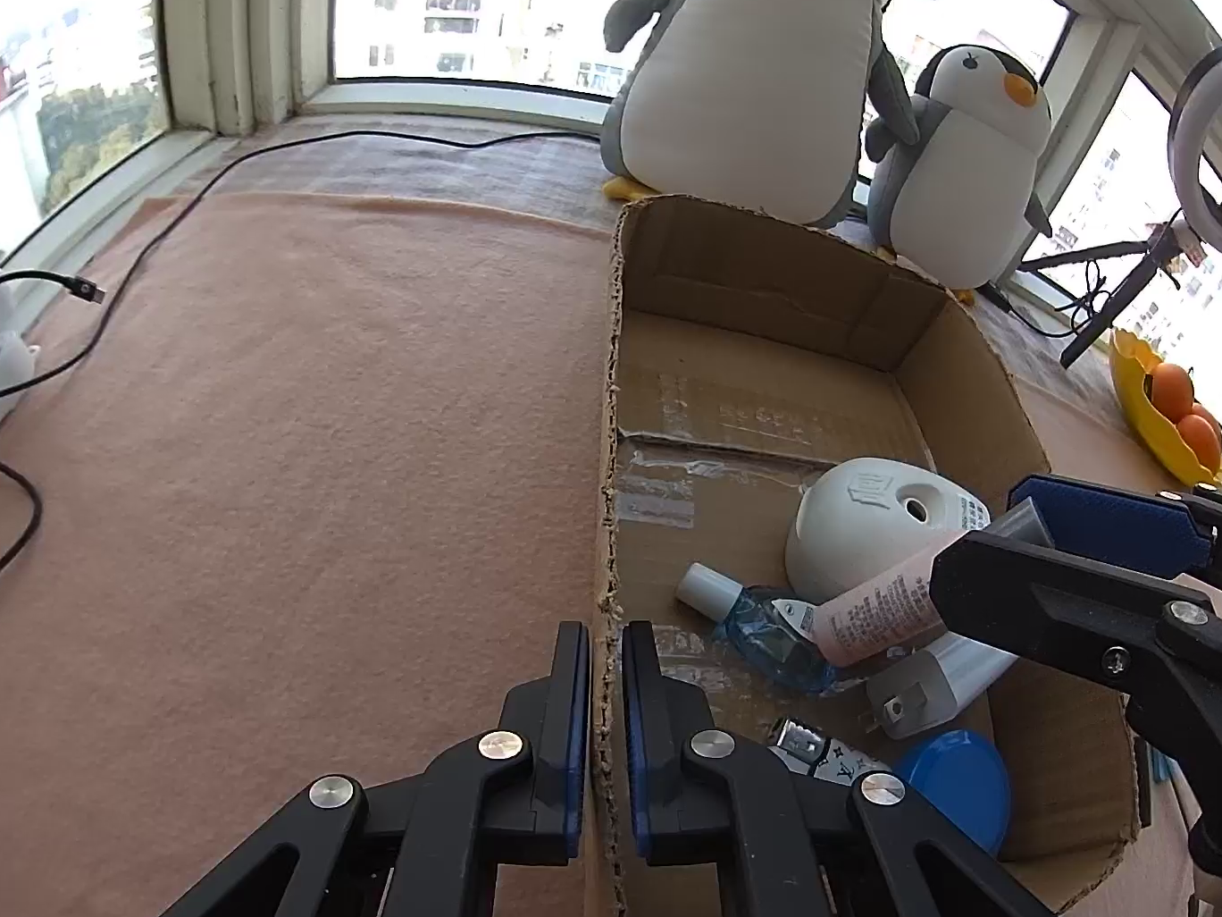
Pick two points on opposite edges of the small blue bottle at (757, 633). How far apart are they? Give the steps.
Actual span ≈ 2.3 cm
Endpoints: (743, 657), (783, 591)
Span in pixels = sqrt((783 - 743)^2 + (657 - 591)^2) = 77 px
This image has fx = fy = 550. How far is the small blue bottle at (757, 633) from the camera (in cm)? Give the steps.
Depth = focal length * actual span / span in pixels = 550 * 2.3 / 77 = 16.4 cm
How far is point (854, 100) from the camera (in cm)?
25.7
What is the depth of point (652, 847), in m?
0.07
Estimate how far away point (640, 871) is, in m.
0.12
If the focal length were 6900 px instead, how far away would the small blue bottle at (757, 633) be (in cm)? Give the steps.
Depth = focal length * actual span / span in pixels = 6900 * 2.3 / 77 = 206.1 cm
